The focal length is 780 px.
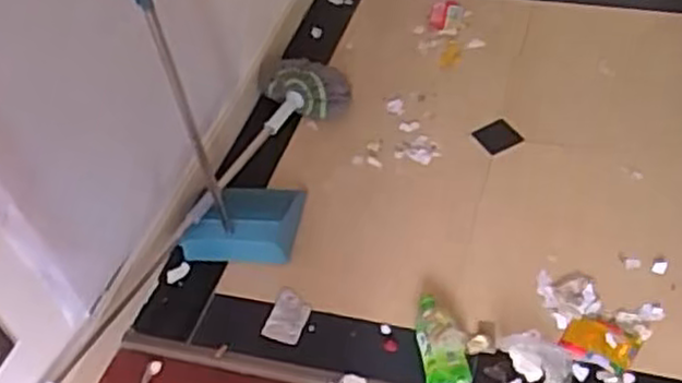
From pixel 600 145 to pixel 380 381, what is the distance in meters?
0.784

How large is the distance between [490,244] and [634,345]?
394 millimetres

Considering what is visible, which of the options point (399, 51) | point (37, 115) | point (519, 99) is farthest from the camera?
point (399, 51)

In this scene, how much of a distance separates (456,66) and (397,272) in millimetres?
691

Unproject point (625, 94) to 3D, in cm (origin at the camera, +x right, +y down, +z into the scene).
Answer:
(71.1, -24.3, 190.5)

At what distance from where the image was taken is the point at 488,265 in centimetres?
168.6

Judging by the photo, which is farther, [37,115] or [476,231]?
[476,231]

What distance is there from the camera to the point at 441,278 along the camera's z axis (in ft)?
5.513

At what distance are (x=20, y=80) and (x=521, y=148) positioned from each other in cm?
109.8

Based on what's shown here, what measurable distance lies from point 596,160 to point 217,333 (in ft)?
3.108

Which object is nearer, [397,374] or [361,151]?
[397,374]

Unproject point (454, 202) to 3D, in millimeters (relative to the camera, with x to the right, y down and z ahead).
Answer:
(270, 26, 1838)

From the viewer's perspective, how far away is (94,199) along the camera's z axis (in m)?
1.633

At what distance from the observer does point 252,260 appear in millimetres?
1787

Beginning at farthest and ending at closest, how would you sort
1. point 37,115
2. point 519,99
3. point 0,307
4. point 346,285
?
point 519,99 → point 346,285 → point 37,115 → point 0,307

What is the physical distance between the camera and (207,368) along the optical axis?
165.7cm

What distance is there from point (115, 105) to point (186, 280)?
441 mm

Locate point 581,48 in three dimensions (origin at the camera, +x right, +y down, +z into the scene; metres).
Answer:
(0.636, -0.379, 2.036)

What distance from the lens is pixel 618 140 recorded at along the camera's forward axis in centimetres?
181.4

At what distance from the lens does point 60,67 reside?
1.542 metres

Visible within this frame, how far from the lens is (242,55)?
193.1cm

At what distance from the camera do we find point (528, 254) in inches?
66.85

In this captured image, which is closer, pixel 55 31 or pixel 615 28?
pixel 55 31
